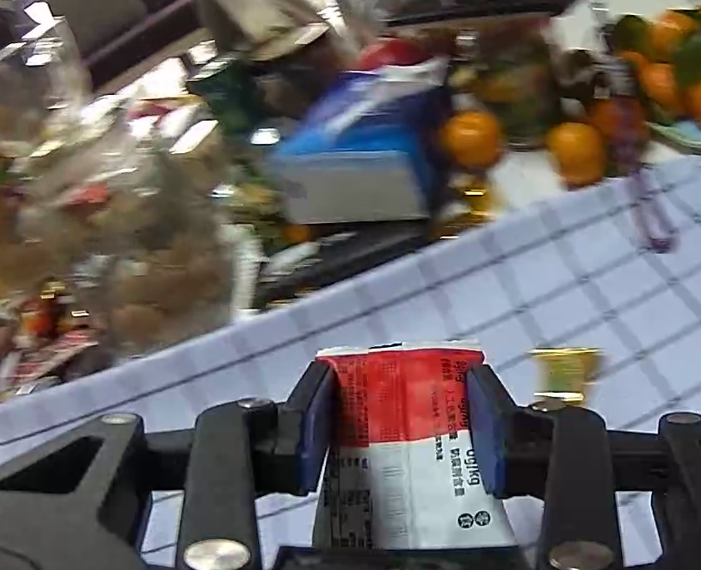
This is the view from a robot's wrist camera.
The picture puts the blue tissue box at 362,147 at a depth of 0.39 m.
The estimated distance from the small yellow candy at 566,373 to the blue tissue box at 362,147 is 0.20 m.
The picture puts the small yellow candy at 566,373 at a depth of 0.28 m.
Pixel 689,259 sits 0.31 m from the camera.
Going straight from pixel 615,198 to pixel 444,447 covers 0.28 m.
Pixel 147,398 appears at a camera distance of 0.38 m.
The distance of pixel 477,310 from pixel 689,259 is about 0.13 m.
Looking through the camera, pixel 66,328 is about 0.53 m away.
